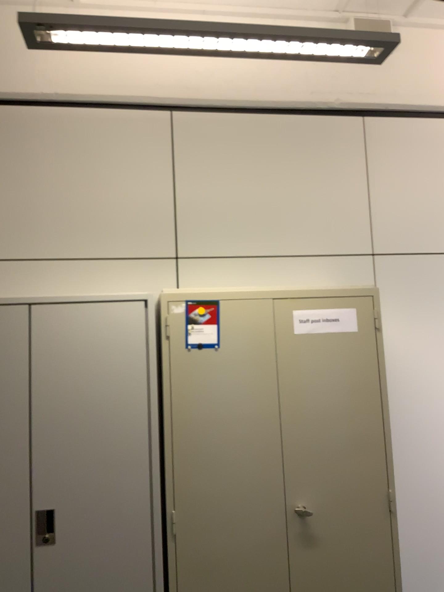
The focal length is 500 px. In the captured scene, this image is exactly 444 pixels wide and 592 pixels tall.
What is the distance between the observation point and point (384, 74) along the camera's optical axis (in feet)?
9.68

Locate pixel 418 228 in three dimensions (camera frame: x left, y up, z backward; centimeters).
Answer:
(-116, 36, -292)

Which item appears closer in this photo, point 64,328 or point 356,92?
point 64,328

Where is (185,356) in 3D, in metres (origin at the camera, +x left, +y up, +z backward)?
(0.15, -0.28, -2.11)

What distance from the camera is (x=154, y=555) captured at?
1.97 metres

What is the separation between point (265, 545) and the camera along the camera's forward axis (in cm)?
206

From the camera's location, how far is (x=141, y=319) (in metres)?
2.08

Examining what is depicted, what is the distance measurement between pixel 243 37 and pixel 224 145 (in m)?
1.11

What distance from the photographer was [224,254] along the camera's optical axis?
8.89 ft

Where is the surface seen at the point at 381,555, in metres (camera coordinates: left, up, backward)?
(-0.69, -1.14, -2.13)

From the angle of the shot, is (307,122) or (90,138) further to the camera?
(307,122)

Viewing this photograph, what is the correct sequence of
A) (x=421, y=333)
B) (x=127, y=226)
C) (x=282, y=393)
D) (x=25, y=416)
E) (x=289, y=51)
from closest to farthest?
(x=289, y=51) → (x=25, y=416) → (x=282, y=393) → (x=127, y=226) → (x=421, y=333)

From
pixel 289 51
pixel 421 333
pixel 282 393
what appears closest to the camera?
pixel 289 51

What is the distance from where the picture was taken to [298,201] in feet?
9.22

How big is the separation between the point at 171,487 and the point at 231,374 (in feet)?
1.71

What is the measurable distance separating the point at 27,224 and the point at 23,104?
65 centimetres

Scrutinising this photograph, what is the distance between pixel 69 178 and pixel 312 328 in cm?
149

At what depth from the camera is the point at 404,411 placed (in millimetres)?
2771

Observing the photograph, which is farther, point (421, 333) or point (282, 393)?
point (421, 333)

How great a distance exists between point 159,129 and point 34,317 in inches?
50.9

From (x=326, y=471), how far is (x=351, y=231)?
135 centimetres

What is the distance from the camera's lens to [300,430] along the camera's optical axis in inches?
84.4

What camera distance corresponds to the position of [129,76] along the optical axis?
2.70 meters
